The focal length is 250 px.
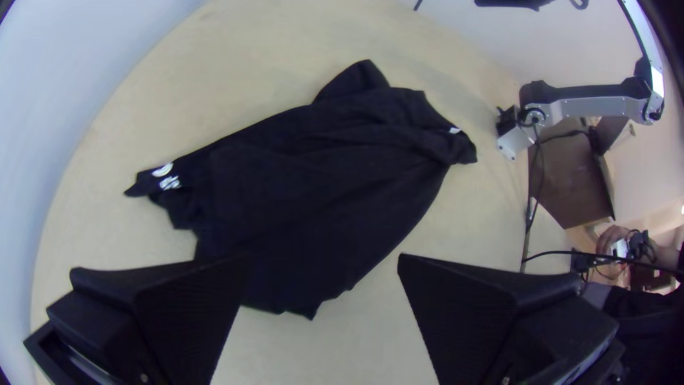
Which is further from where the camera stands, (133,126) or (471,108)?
(471,108)

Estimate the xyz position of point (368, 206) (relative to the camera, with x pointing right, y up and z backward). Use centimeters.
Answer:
(4.2, -0.9, -23.5)

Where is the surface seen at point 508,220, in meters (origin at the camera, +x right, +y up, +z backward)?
(0.311, -0.039, -0.331)

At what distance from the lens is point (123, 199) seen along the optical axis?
0.237m

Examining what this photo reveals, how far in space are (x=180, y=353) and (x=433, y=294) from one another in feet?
0.276

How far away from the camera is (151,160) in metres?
0.258

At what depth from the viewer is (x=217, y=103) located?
29.3 cm

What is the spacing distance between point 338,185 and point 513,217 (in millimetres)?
339

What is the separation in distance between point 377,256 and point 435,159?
0.135 m

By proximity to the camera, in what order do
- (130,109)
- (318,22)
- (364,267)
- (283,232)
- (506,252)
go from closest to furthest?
(283,232) → (364,267) → (130,109) → (506,252) → (318,22)

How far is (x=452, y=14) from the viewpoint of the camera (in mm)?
468

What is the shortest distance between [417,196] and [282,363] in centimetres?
24.1

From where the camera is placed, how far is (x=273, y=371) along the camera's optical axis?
0.726 ft

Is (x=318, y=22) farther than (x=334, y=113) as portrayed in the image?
Yes

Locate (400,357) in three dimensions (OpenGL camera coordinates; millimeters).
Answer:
(93, -198, -248)

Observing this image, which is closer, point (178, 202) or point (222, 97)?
point (178, 202)

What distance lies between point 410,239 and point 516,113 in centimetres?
32.2

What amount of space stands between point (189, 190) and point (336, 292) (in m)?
0.186

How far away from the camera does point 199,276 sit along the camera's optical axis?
6.5cm

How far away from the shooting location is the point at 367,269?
0.791 ft

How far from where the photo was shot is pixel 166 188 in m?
0.232

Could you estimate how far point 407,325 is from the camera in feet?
0.856

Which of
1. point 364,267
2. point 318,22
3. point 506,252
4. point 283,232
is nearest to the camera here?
point 283,232
